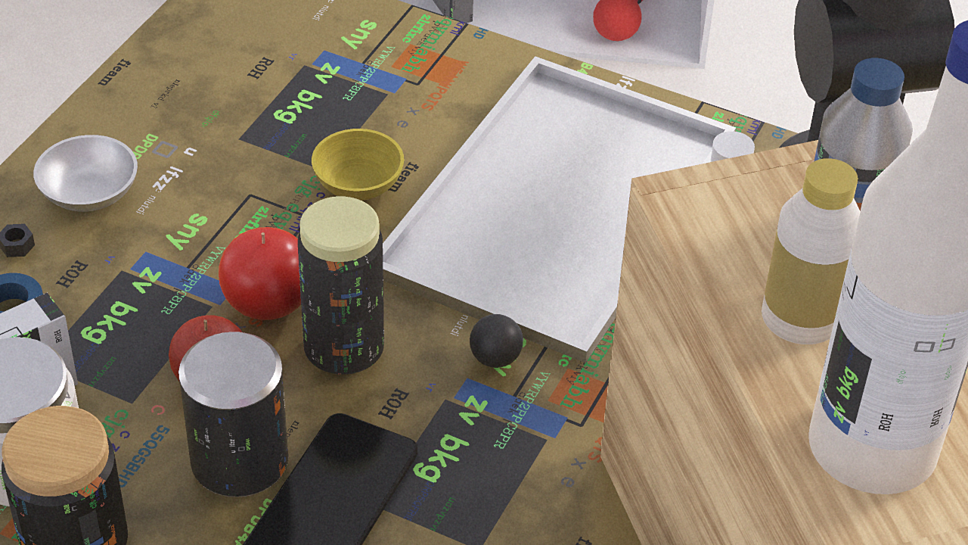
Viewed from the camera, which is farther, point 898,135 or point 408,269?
point 408,269

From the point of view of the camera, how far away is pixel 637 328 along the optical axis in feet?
4.298

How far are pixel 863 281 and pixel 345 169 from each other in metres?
0.759

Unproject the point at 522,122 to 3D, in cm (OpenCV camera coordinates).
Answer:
(3.5, -13.6, 172.8)

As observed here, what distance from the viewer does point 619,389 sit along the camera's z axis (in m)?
1.379

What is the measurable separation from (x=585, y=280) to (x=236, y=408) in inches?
14.42

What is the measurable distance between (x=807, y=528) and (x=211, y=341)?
49.8 centimetres

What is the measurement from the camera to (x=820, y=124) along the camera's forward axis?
62.53 inches

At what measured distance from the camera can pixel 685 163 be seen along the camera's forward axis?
5.562ft

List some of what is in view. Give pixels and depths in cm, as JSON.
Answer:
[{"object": "nut", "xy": [14, 235], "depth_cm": 160.5}, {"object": "jar", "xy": [341, 284], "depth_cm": 143.3}]

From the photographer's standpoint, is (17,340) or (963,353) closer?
(963,353)

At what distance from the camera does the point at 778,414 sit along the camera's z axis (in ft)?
3.699

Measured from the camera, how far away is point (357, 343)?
4.867 ft

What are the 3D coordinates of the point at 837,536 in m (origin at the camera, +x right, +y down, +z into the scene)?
(0.198, 0.148, 1.066)

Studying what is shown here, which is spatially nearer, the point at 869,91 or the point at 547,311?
the point at 869,91

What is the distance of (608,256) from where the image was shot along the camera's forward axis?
5.285ft

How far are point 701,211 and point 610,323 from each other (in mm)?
323

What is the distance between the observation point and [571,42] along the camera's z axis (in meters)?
3.141
